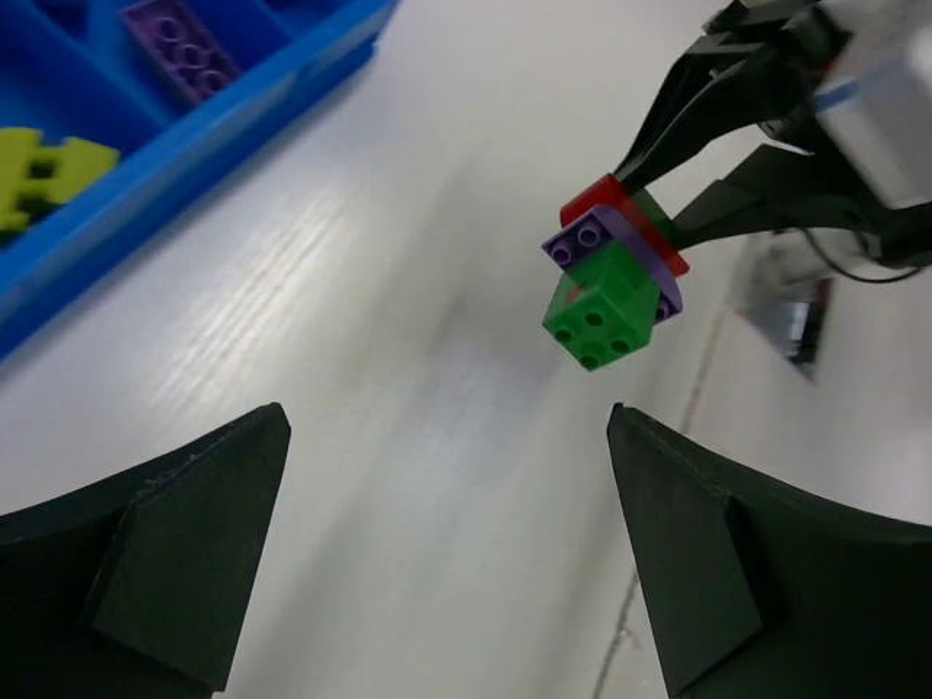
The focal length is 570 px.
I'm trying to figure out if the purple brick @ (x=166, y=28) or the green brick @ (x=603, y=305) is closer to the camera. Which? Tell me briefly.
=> The green brick is closest.
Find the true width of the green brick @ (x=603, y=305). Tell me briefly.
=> Around 5.0 centimetres, I'd say.
